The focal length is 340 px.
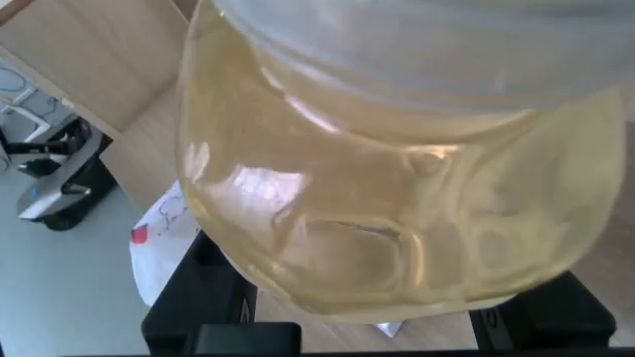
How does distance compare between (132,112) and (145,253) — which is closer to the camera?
(145,253)

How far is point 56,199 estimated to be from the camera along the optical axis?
57.22 inches

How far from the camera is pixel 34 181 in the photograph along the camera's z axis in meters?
1.583

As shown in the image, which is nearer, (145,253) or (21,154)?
(145,253)

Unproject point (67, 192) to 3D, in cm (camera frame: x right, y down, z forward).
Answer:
(-107.7, 6.0, 146.4)

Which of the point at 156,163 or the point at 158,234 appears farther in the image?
the point at 156,163

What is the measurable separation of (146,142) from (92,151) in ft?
3.243

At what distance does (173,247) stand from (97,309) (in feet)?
3.662

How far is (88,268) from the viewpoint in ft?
4.561

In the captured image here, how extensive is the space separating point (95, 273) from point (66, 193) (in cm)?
38.5

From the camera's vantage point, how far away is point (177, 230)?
1.516 feet

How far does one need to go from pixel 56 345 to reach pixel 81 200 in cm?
59.6

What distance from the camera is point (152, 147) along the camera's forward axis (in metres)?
0.681

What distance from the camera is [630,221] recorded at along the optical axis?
331 millimetres

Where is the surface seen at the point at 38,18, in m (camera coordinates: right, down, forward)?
(-0.472, -0.272, 0.575)

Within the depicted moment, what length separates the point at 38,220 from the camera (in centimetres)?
150.7

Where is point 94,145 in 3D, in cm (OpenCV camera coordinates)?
(-97.3, -14.3, 148.3)

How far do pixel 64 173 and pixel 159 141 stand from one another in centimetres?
110.3

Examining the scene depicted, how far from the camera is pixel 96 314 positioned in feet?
4.147

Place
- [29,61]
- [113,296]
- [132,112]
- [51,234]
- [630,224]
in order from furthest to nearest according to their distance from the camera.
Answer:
[51,234] > [113,296] > [132,112] > [29,61] > [630,224]

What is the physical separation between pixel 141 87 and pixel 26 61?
19.0 cm

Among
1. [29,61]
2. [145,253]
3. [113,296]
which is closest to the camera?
[145,253]

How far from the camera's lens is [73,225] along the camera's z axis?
1.546 m
